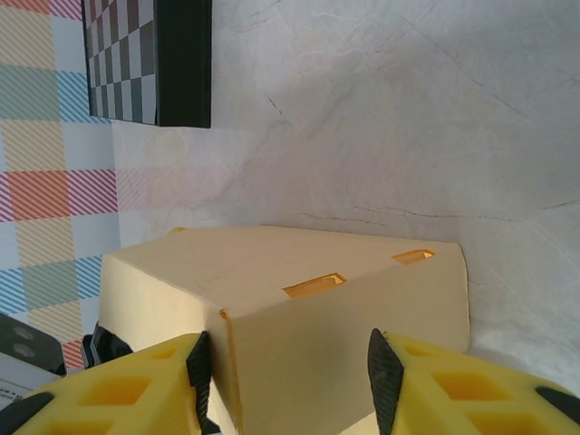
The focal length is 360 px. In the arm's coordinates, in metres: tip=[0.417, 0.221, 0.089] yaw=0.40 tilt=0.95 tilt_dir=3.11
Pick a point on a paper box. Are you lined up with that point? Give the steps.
Paper box: at (288, 301)
Where the gripper would land if lowered vertically: (291, 353)
Offset right in the image ≈ -0.002 m
Offset up in the image ≈ 0.014 m
Image right, in the arm's axes = (cos(yaw), sin(yaw)) = (cos(0.40), sin(0.40)) = (0.921, 0.389)
Image up, in the arm's axes = (-sin(yaw), cos(yaw)) = (-0.389, 0.921)
Move = offset right × image right + offset up × image up = -0.002 × (0.921, 0.389) + 0.014 × (-0.389, 0.921) = (-0.007, 0.012) m
Goal = tip + move = (0.417, 0.221) + (-0.007, 0.012) = (0.410, 0.233) m
Length of the move = √((-0.007)² + 0.012²) = 0.014 m
Lined up (within 0.02 m)? 0.014 < 0.02, so yes
